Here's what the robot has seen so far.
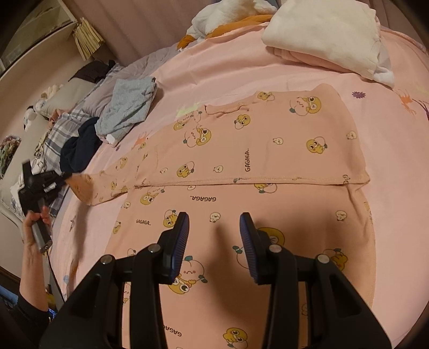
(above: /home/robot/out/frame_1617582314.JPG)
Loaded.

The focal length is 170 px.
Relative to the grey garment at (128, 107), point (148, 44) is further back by 48cm.
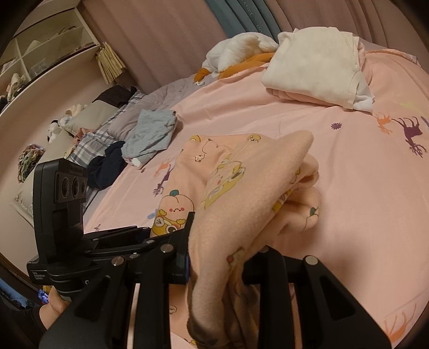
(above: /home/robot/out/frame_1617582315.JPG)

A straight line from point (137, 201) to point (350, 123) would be 55cm long.
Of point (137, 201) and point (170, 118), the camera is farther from point (170, 118).
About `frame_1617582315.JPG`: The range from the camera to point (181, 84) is 109cm.
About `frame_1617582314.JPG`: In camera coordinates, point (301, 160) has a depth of 16cm.
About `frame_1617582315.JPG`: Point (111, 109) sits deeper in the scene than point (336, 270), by 95cm.
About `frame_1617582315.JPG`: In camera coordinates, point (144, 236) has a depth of 16cm.
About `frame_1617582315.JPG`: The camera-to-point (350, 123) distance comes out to 23cm.
